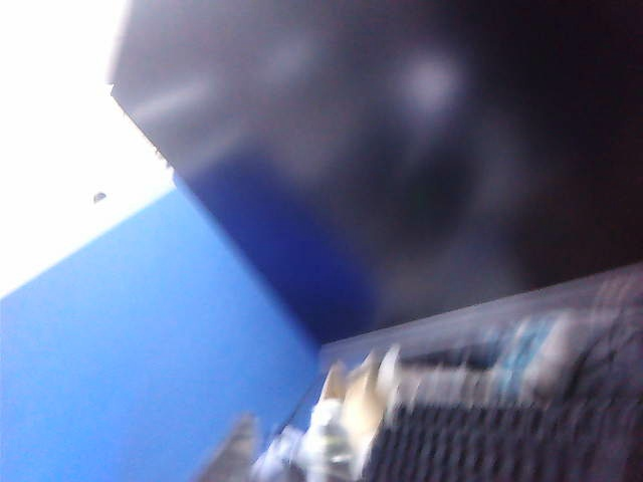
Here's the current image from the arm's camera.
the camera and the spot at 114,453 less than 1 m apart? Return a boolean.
true

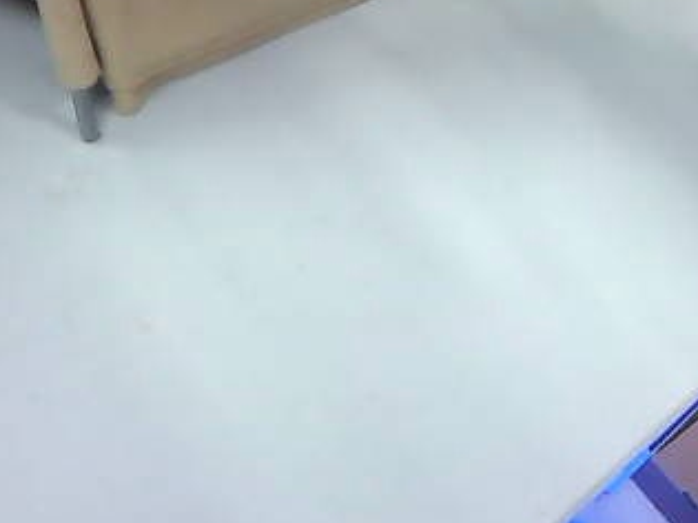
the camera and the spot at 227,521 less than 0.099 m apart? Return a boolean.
false

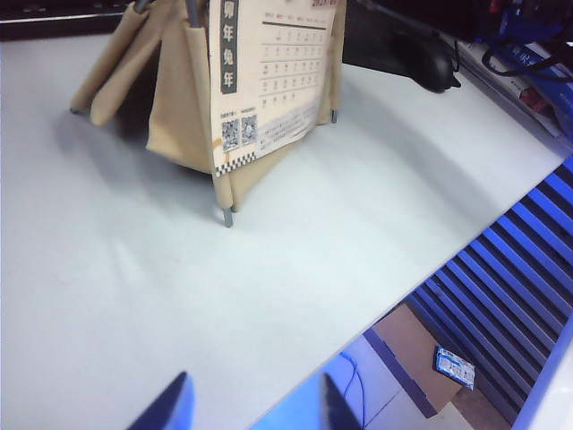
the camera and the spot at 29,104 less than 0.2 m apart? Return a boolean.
false

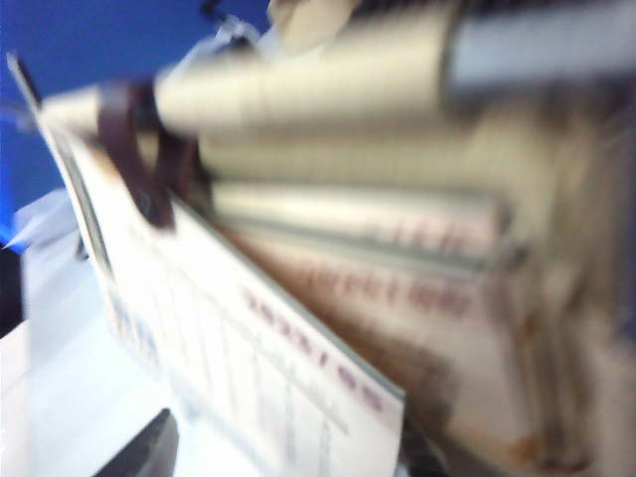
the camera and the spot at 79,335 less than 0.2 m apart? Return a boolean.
false

